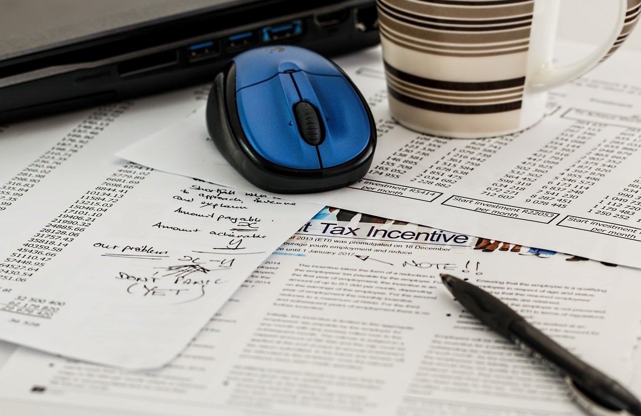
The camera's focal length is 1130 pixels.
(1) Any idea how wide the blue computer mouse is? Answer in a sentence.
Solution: My estimate is 6.5 cm.
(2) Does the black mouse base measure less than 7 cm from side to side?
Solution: yes
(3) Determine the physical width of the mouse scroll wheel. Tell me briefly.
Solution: roughly 0.9 cm
